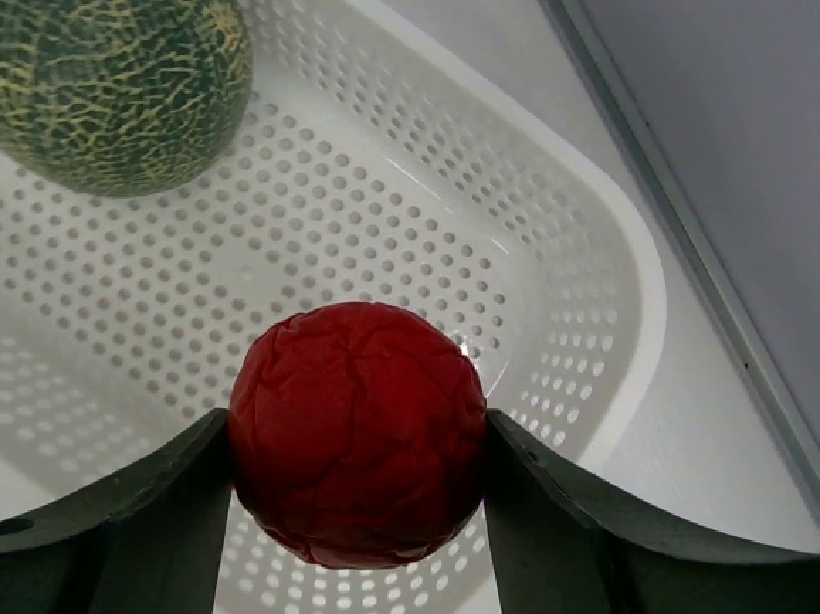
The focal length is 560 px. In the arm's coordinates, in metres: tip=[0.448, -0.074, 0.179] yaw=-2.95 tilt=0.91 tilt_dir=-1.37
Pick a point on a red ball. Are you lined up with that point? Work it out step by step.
Red ball: pixel (358, 426)
Spot straight below the gripper: (359, 420)
Gap right in the picture ≈ 0.000 m
Gap up in the picture ≈ 0.002 m
Picture right, in the arm's axes = (cos(yaw), sin(yaw)) = (cos(-2.95), sin(-2.95)) = (-0.982, -0.190)
Picture up, in the arm's axes = (-sin(yaw), cos(yaw)) = (0.190, -0.982)
Move = gap right × picture right + gap up × picture up = 0.000 × (-0.982, -0.190) + 0.002 × (0.190, -0.982) = (0.000, -0.002) m
Goal = tip + move = (0.448, -0.074) + (0.000, -0.002) = (0.448, -0.076) m
Distance to move = √(0.000² + (-0.002)²) = 0.002 m
Lined up (within 0.02 m)? 0.002 < 0.02, so yes
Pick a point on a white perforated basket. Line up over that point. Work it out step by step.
White perforated basket: pixel (545, 282)
Spot straight below the gripper: (359, 420)
Gap right in the picture ≈ 0.093 m
Gap up in the picture ≈ 0.058 m
Picture right, in the arm's axes = (cos(yaw), sin(yaw)) = (cos(-2.95), sin(-2.95)) = (-0.982, -0.190)
Picture up, in the arm's axes = (-sin(yaw), cos(yaw)) = (0.190, -0.982)
Move = gap right × picture right + gap up × picture up = 0.093 × (-0.982, -0.190) + 0.058 × (0.190, -0.982) = (-0.080, -0.075) m
Goal = tip + move = (0.448, -0.074) + (-0.080, -0.075) = (0.368, -0.149) m
Distance to move = √((-0.080)² + (-0.075)²) = 0.110 m
Lined up to begin with (within 0.02 m)? 0.110 ≥ 0.02, so no
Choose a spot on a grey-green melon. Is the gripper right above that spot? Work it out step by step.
Grey-green melon: pixel (90, 78)
Spot straight below the gripper: (359, 420)
Gap right in the picture ≈ -0.095 m
Gap up in the picture ≈ 0.112 m
Picture right, in the arm's axes = (cos(yaw), sin(yaw)) = (cos(-2.95), sin(-2.95)) = (-0.982, -0.190)
Picture up, in the arm's axes = (-sin(yaw), cos(yaw)) = (0.190, -0.982)
Move = gap right × picture right + gap up × picture up = -0.095 × (-0.982, -0.190) + 0.112 × (0.190, -0.982) = (0.115, -0.092) m
Goal = tip + move = (0.448, -0.074) + (0.115, -0.092) = (0.563, -0.166) m
Distance to move = √(0.115² + (-0.092)²) = 0.147 m
Lined up (within 0.02 m)? 0.147 ≥ 0.02, so no
